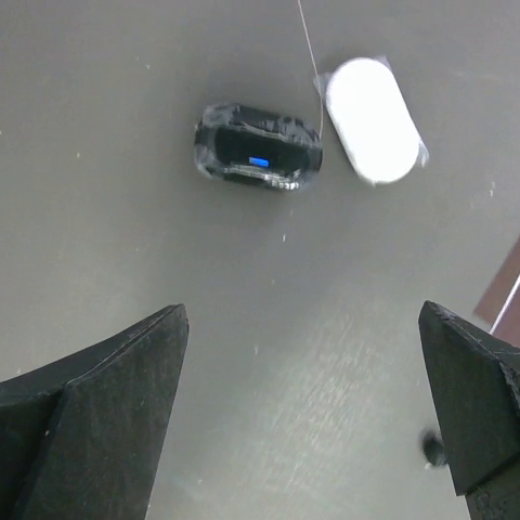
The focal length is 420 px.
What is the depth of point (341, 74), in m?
0.223
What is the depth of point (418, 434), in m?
0.278
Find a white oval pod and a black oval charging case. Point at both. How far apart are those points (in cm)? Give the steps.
White oval pod: at (375, 119), depth ~ 22.3 cm
Black oval charging case: at (259, 160), depth ~ 21.5 cm
Difference in the image plane ~ 6.5 cm
Depth difference = 22.3 - 21.5 = 0.8 cm
Straight-line distance = sqrt(difference in the image plane**2 + depth difference**2) = sqrt(6.5**2 + 0.8**2) = 6.5 cm
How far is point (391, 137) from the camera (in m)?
0.228
